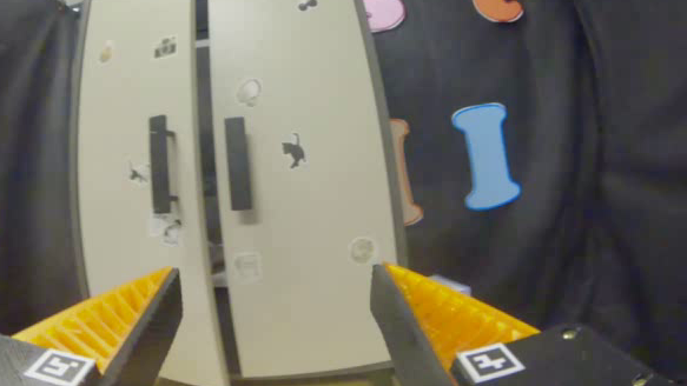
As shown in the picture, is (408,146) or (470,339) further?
(408,146)

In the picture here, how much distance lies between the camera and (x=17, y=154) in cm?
82.6

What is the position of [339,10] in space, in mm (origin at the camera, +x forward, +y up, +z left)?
(547, 333, -3)

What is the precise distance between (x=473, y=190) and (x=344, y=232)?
1.972ft

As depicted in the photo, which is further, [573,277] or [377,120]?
[573,277]

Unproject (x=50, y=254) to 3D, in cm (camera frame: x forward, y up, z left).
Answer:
(94.7, -29.0, 91.1)

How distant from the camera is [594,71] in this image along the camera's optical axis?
976 mm

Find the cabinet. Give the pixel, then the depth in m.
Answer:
(296, 177), 0.530 m

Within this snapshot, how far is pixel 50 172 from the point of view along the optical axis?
3.199 feet

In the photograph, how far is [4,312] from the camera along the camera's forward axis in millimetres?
687

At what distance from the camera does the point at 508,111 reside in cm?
100.4

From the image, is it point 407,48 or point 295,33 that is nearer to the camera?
point 295,33

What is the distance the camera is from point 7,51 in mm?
738

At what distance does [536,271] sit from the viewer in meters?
1.05

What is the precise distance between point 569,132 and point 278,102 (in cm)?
91.6

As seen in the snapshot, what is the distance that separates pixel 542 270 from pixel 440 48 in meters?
0.82

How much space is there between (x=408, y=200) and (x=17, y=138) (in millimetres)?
1181

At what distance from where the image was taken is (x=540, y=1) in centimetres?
98.2
